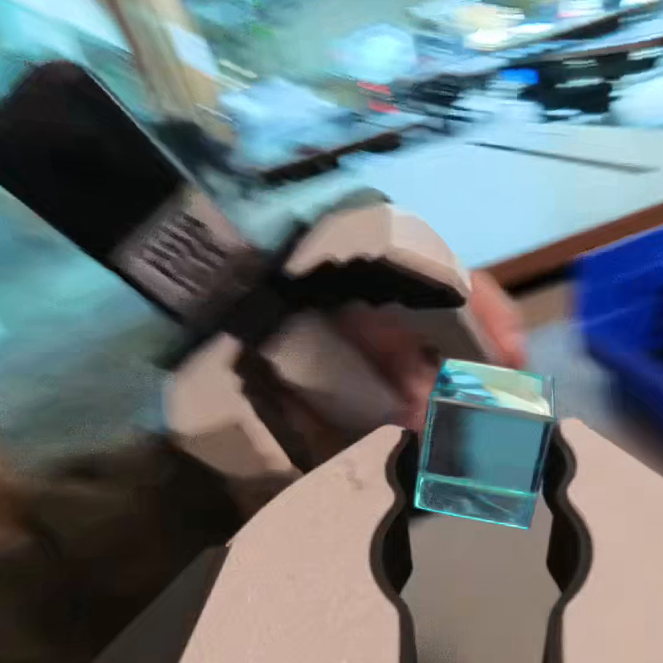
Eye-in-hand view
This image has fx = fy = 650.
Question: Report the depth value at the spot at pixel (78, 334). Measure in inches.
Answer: 180.9 in

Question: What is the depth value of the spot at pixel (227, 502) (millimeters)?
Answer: 306 mm

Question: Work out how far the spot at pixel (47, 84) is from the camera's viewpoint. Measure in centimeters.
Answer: 23.4 cm

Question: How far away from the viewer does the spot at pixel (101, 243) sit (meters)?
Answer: 0.254 m

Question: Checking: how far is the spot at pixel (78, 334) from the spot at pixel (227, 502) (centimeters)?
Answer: 453.1 cm

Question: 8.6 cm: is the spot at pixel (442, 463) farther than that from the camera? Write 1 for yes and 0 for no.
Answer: 1

